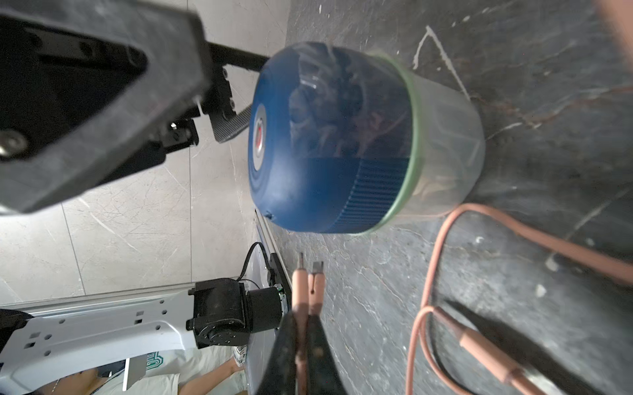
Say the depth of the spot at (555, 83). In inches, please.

approx. 3.7 in

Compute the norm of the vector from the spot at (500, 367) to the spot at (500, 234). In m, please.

approx. 0.059 m

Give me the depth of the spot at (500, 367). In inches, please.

approx. 4.2 in

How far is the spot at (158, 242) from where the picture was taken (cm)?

approx. 59.4 cm

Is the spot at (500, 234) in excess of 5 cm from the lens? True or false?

true

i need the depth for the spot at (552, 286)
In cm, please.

approx. 9.5 cm

